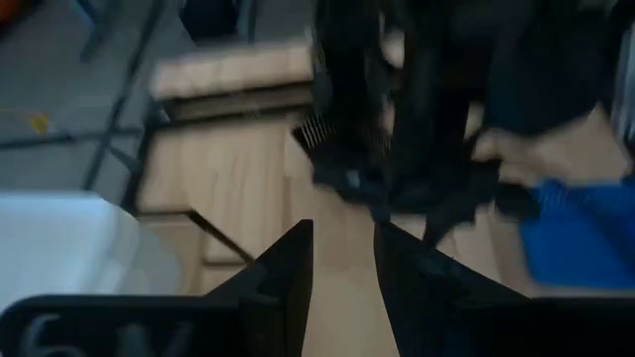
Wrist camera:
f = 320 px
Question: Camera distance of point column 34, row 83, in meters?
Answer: approx. 2.162 meters

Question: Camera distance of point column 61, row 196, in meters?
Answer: approx. 0.221 meters

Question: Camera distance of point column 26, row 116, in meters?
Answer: approx. 2.002 meters

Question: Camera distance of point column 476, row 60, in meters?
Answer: approx. 0.177 meters

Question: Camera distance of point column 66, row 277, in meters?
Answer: approx. 0.180 meters

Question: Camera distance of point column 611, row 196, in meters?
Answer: approx. 0.400 meters

